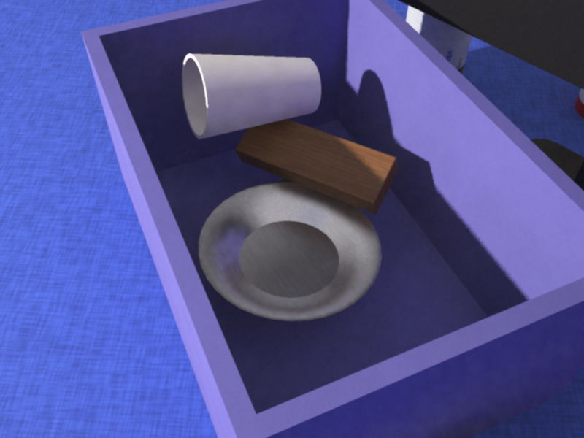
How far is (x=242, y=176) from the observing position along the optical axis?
62.9 cm

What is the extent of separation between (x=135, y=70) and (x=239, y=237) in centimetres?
17.7

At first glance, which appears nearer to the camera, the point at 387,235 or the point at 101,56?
the point at 101,56

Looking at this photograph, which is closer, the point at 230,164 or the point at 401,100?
the point at 401,100

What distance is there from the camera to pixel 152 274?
0.55 meters

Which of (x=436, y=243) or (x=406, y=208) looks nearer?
(x=436, y=243)

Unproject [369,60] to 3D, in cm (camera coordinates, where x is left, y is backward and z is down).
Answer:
(-7.4, -57.5, -15.1)

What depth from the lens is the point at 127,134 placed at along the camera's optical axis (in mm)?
419

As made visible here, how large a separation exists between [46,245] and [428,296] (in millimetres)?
358

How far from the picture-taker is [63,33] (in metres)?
0.81

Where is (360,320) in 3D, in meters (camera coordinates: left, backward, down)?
(-0.059, -0.516, 0.087)

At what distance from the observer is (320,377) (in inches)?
18.91

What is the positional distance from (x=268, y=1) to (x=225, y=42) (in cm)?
5.4

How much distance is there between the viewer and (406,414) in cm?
34.5

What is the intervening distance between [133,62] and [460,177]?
29.9cm

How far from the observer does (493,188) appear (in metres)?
0.46

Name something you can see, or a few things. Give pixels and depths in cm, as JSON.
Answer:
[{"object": "cup", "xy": [246, 91], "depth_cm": 49.6}, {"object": "block", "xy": [320, 162], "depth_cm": 52.6}]

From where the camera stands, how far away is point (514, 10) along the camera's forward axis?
51.3 centimetres
